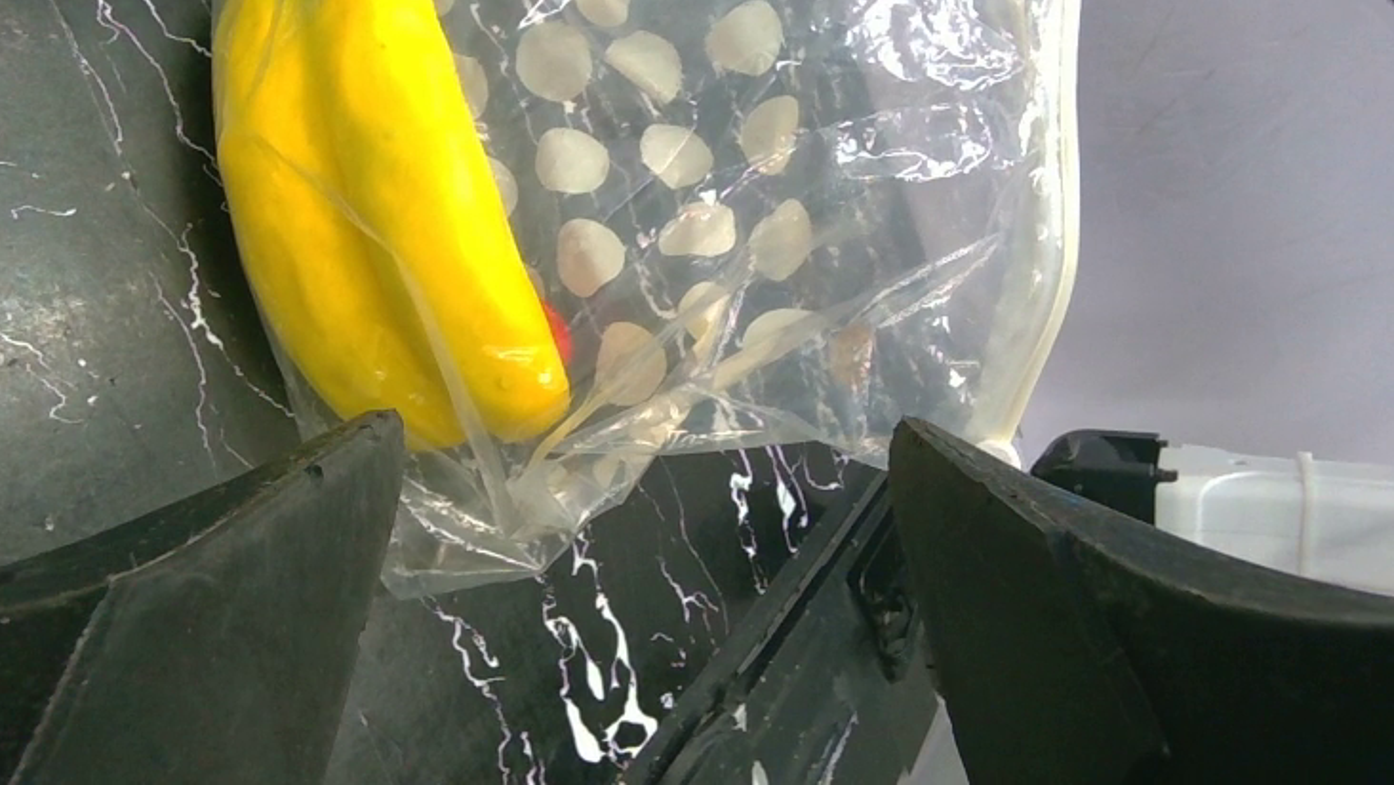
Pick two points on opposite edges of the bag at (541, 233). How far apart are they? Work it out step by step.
Real size ~ 20.5 cm
Edges: (237, 233), (1075, 233)
Apparent size = 1075 - 237 = 838 px
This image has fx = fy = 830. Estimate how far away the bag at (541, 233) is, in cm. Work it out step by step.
Distance = focal length * real size / apparent size = 830 * 20.5 / 838 = 20.3 cm
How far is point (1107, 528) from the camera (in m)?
0.092
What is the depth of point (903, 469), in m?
0.143
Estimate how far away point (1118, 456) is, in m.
0.456
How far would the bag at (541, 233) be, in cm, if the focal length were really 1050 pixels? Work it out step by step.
Distance = focal length * real size / apparent size = 1050 * 20.5 / 838 = 25.7 cm
